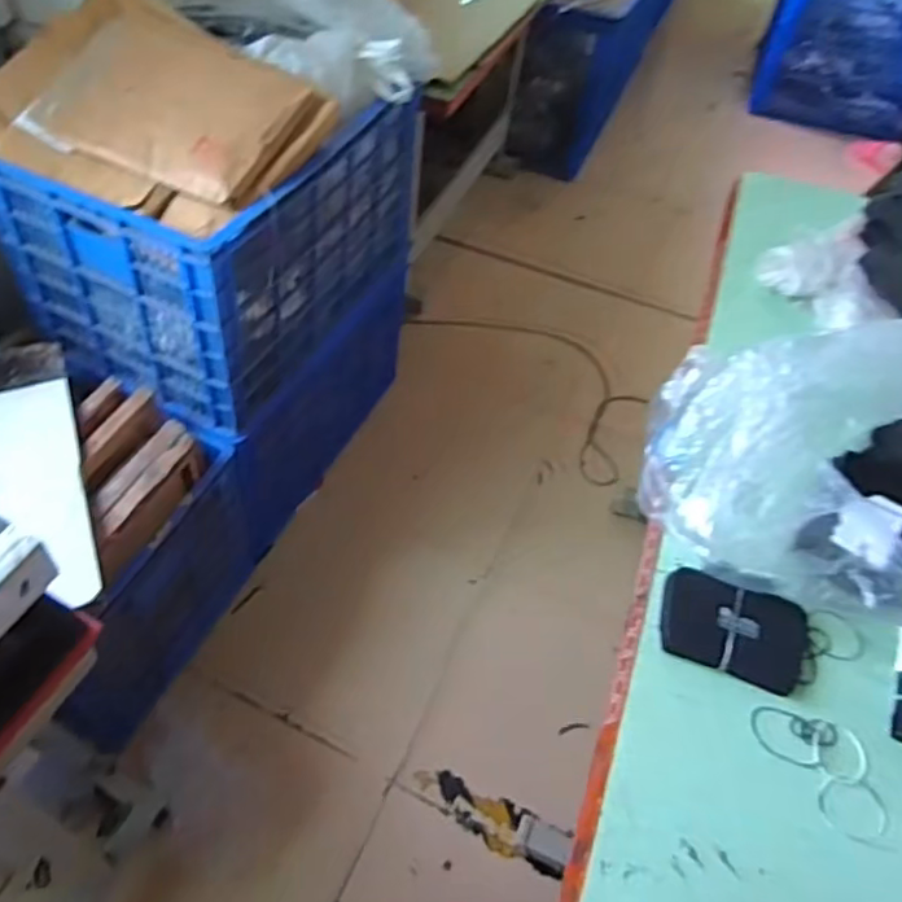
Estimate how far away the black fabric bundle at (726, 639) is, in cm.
74.3
